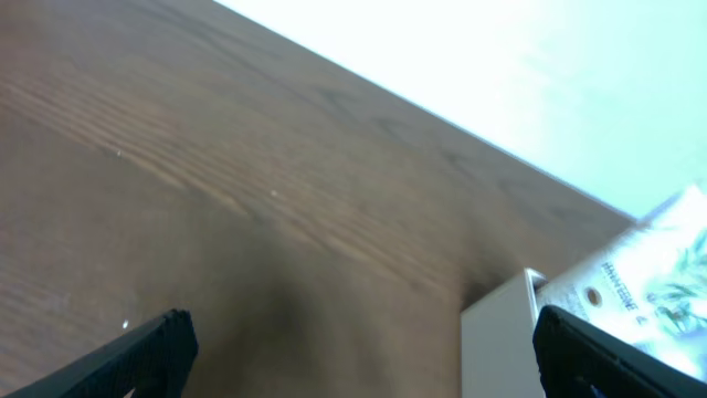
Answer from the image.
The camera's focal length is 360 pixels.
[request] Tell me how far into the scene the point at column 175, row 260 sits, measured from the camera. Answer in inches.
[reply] 10.7 in
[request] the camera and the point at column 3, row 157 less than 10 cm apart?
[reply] no
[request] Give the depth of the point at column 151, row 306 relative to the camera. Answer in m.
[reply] 0.245 m
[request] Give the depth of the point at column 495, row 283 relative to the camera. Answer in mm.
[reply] 398 mm
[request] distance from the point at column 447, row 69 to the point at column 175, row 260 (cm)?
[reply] 46.5 cm
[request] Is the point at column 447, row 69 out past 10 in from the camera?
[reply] yes
